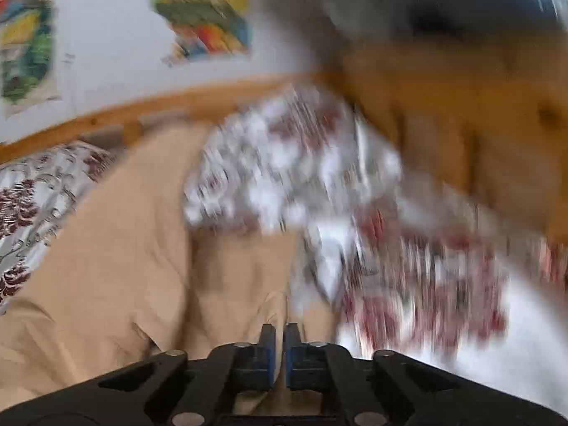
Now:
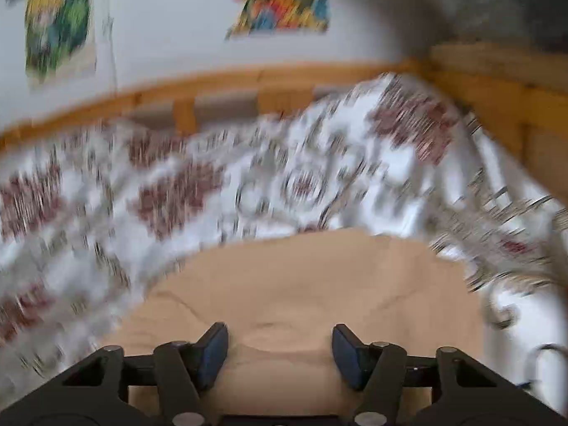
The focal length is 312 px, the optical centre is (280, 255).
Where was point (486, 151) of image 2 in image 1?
[360, 139]
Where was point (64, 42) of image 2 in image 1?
[32, 75]
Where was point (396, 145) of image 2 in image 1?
[285, 143]
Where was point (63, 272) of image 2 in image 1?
[38, 258]
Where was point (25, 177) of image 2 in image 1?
[5, 189]
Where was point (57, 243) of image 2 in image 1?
[33, 239]
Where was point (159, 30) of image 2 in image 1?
[110, 61]
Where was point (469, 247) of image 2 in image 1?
[313, 207]
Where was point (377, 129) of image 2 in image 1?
[273, 133]
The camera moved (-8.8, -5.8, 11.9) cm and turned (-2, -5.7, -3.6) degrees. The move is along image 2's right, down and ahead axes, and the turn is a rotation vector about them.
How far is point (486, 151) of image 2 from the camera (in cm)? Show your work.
Match in image 1: (360, 139)
Lens distortion: too large to triangulate
Estimated depth ≈ 33.9 cm
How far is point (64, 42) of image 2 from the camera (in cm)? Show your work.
Match in image 1: (32, 75)
Lens distortion: too large to triangulate
Estimated depth ≈ 52.7 cm
